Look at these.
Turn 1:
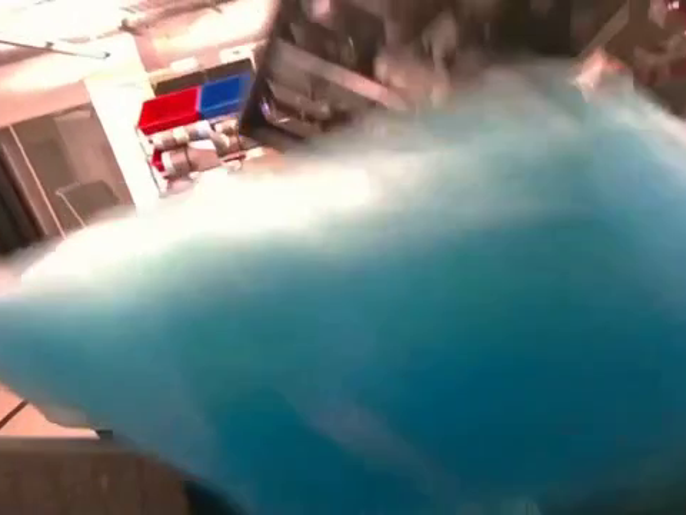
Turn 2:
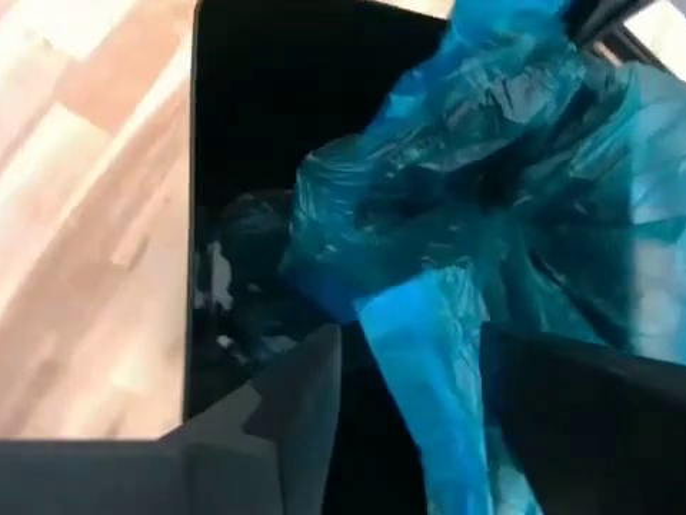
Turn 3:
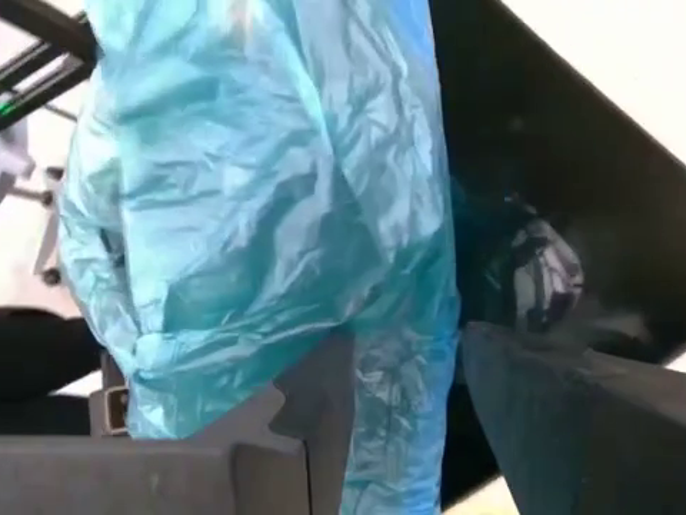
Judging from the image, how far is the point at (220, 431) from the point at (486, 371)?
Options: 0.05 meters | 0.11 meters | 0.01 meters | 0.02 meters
0.05 meters
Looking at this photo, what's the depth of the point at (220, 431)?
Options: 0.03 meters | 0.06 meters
0.06 meters
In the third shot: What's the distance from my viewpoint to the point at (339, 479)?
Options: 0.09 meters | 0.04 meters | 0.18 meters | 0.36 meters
0.09 meters
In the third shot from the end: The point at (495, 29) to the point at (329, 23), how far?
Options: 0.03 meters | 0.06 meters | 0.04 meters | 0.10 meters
0.06 meters
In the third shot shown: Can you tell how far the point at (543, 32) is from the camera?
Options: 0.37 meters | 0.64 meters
0.37 meters
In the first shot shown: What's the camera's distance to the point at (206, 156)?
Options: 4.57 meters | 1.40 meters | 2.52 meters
2.52 meters
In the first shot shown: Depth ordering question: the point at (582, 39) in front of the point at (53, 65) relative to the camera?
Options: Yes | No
Yes
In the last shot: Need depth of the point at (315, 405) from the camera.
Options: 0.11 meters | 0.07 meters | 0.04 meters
0.07 meters
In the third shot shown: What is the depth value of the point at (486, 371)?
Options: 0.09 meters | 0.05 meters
0.09 meters
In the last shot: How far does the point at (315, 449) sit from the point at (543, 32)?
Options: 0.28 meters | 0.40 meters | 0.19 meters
0.40 meters
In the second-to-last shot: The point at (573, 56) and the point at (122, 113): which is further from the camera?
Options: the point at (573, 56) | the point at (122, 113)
the point at (122, 113)
